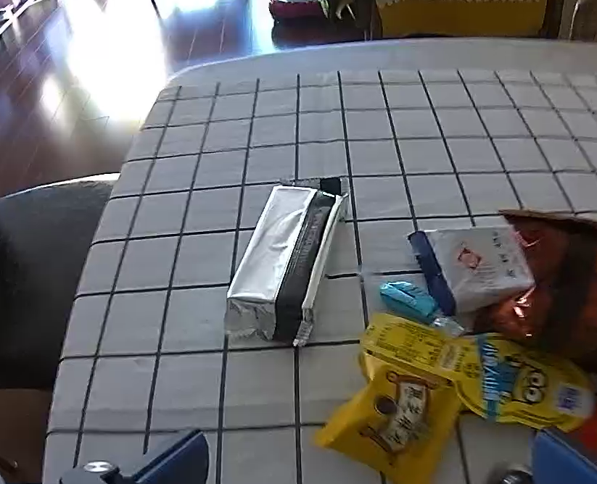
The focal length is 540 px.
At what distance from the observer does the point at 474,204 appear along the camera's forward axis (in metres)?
0.356

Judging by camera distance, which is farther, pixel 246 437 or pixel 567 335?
pixel 246 437

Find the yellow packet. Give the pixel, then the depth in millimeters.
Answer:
(394, 427), 223 millimeters

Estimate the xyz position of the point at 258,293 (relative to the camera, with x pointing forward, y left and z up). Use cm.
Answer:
(28.8, 2.1, -2.7)

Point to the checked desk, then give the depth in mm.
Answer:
(231, 401), 265 mm

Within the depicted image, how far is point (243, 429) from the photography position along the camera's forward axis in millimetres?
253

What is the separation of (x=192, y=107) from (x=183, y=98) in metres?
0.023

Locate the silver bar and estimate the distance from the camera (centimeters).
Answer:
(283, 264), 30.2 centimeters

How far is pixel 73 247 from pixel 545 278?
0.766 m

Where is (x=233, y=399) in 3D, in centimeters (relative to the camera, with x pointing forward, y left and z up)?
(26.6, 3.4, -7.9)

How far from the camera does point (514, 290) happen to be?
11.07 inches

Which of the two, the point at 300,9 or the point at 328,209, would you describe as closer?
the point at 328,209

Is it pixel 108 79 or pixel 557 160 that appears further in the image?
pixel 108 79

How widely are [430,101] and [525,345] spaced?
0.898 feet

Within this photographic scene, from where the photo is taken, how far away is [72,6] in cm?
349.8

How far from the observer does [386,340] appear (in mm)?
271

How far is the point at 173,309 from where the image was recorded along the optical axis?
31.3 cm

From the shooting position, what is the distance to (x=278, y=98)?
0.480 metres

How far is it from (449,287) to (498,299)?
28 mm

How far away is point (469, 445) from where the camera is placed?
234 mm
